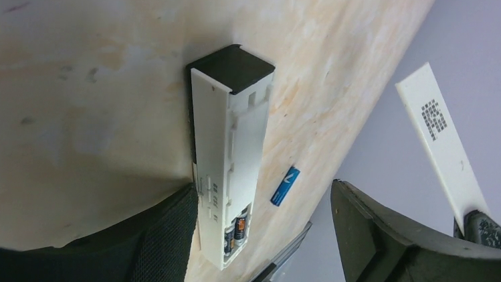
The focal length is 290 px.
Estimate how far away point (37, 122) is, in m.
0.07
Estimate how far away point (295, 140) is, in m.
0.26
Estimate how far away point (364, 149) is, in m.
0.64
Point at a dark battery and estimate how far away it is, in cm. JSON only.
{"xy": [241, 219], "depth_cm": 17.0}
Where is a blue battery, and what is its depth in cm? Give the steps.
Location: (291, 174)
Endpoints: (274, 204), (295, 168)
Span in the image = √((295 − 274)² + (204 − 168)²) = 42 px
Actual span ≈ 4.3 cm
Distance = focal length × actual span ÷ span in the image = 290 × 4.3 ÷ 42 = 29.7 cm
